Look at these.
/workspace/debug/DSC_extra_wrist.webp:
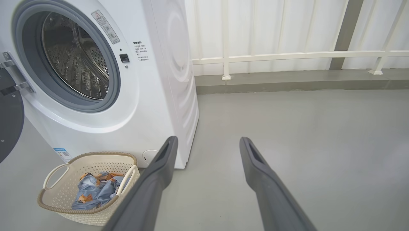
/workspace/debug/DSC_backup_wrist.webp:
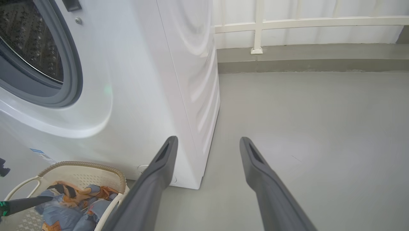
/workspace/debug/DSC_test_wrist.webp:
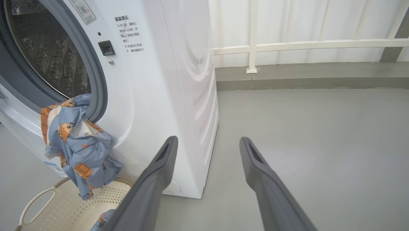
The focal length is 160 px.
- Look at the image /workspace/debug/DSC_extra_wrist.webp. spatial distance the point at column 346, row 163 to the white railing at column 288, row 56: 725 millimetres
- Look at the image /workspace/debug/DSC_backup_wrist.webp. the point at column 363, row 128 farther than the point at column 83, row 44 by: 272 millimetres
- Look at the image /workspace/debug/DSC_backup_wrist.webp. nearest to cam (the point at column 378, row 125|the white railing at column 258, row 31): the point at column 378, row 125
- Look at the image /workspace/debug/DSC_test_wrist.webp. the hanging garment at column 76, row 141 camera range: 310 millimetres
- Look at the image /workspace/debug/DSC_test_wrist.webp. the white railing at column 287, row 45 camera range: 807 millimetres
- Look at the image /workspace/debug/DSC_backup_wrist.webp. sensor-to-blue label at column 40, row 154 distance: 452 millimetres
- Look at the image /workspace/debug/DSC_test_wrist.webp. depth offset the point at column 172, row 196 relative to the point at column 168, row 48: 241 millimetres
